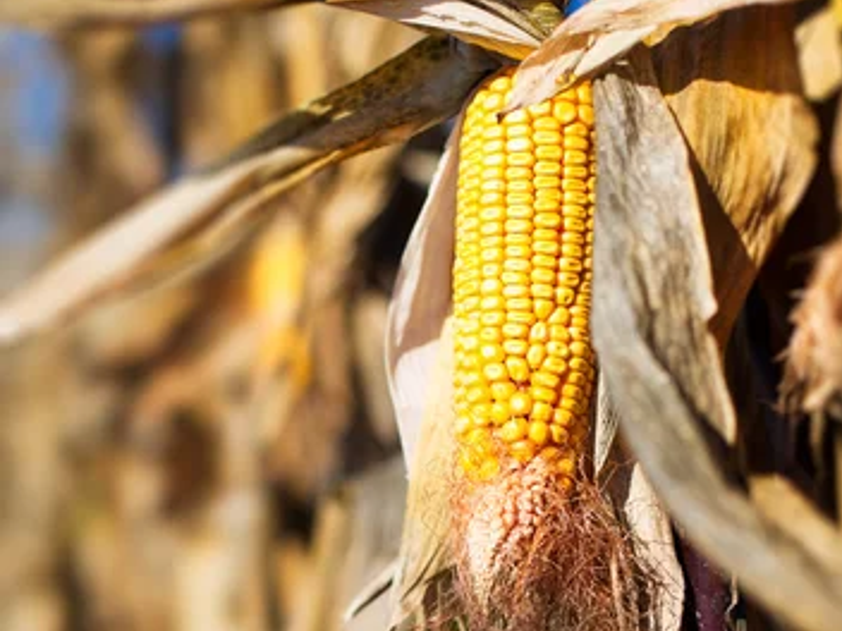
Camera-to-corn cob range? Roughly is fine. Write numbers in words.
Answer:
Seven hundred fifteen millimetres.
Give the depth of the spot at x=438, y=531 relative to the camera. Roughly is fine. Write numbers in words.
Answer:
Seven hundred seventy-seven millimetres.
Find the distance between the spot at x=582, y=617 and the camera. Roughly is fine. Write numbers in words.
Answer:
Seven hundred twenty-six millimetres.
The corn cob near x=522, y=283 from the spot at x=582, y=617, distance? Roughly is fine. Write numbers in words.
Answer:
One hundred twenty-four millimetres.
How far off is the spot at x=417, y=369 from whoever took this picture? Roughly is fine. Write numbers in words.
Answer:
Eight hundred three millimetres.
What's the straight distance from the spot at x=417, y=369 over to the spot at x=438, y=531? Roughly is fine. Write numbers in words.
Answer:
Seventy-one millimetres.
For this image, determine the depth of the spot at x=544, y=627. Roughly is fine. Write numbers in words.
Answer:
Seven hundred twenty-nine millimetres.
